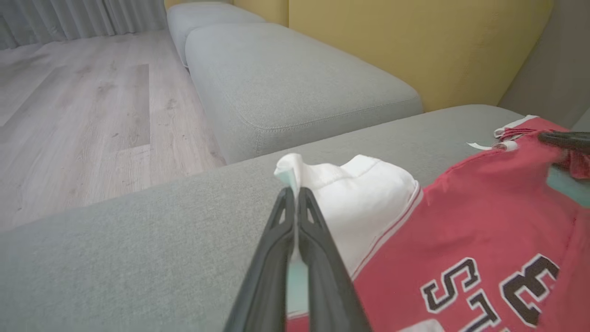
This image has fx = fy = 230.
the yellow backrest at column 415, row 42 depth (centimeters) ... 66.7
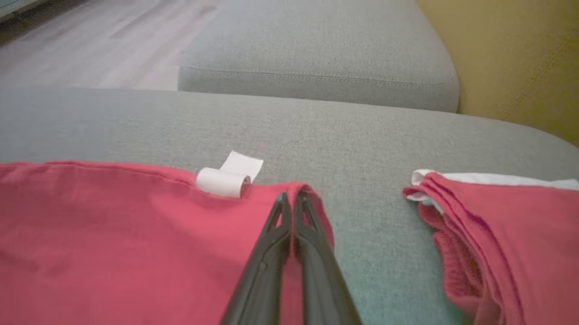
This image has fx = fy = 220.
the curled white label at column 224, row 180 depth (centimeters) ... 12.2
